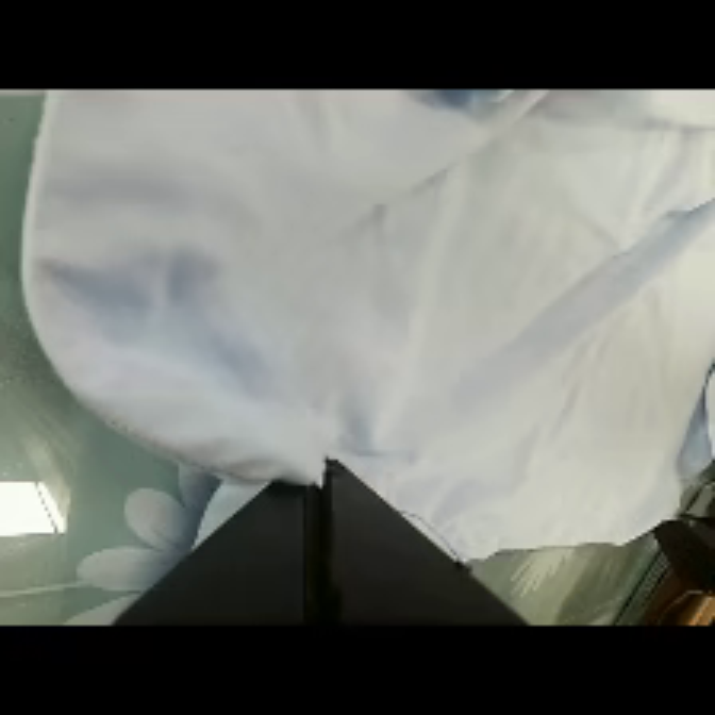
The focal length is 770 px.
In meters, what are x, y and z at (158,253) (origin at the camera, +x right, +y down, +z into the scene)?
(-0.040, -0.026, 0.174)

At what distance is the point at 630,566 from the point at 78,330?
0.621m

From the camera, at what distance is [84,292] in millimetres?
165

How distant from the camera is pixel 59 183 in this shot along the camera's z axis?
150mm

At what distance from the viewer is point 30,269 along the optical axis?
0.154 meters

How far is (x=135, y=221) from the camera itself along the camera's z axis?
166 millimetres

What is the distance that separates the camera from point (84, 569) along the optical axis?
0.671ft

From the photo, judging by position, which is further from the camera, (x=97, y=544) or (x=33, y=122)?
(x=97, y=544)

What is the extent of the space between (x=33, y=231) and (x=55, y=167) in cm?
1.3

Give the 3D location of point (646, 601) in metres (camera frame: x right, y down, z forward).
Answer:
(0.311, 0.231, 0.763)

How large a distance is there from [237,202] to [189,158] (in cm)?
1.8

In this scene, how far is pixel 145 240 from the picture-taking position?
170 mm

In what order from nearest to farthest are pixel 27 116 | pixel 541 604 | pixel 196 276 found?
pixel 27 116, pixel 196 276, pixel 541 604

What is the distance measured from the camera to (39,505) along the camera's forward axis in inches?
7.27

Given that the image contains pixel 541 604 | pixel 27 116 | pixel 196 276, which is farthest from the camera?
pixel 541 604

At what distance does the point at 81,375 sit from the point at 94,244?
0.098 feet

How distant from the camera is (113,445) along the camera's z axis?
0.194m

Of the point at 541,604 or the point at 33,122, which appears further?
the point at 541,604

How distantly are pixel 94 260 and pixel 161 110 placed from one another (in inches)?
1.35

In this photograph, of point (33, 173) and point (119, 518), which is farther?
point (119, 518)

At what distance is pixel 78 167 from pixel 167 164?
0.066ft

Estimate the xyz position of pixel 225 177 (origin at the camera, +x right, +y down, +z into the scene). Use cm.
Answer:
(-2.5, -4.4, 17.7)

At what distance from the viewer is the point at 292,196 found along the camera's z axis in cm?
19.3
